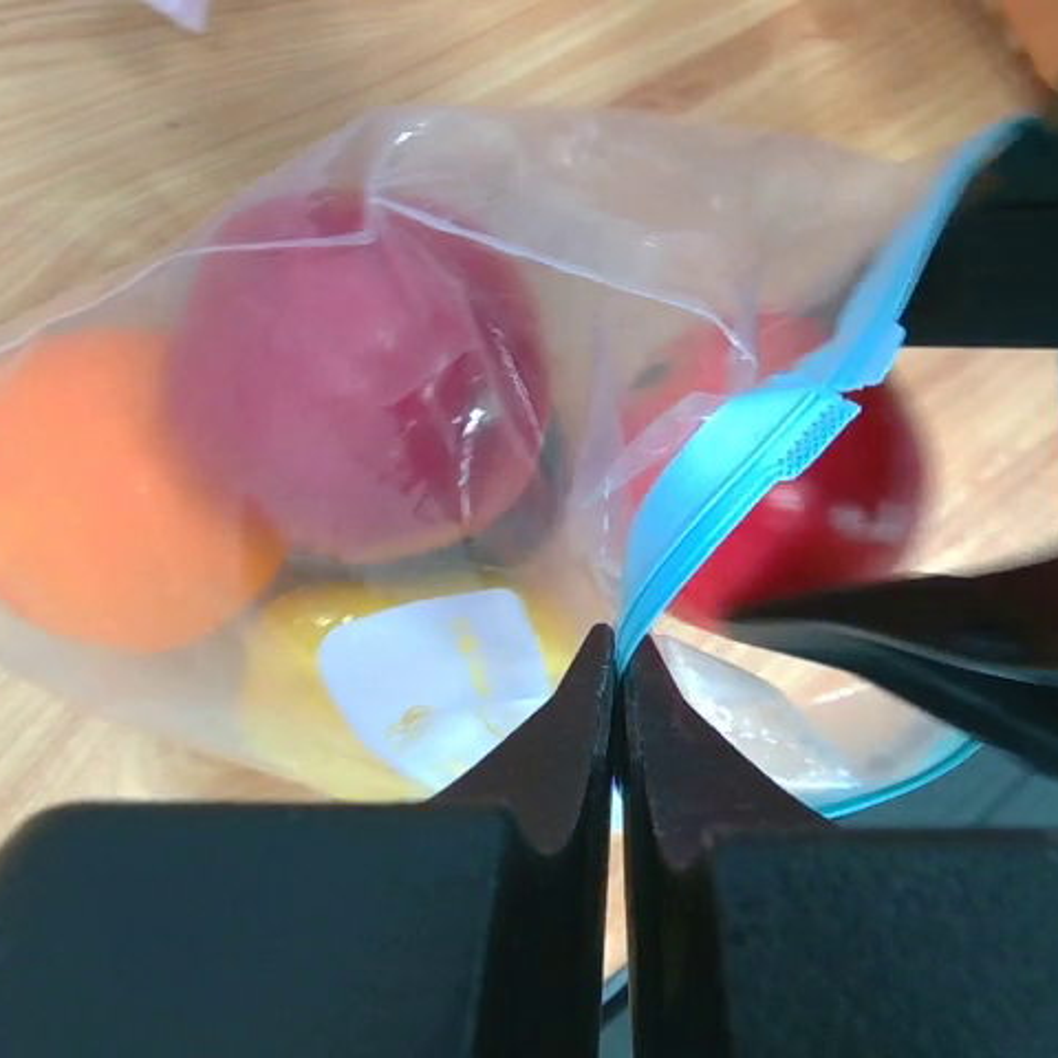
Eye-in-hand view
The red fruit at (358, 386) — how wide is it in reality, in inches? 4.3 in.
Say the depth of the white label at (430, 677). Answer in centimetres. 24.6 cm.
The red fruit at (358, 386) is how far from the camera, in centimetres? 24.5 cm.
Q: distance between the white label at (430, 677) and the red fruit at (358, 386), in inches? 3.4 in.
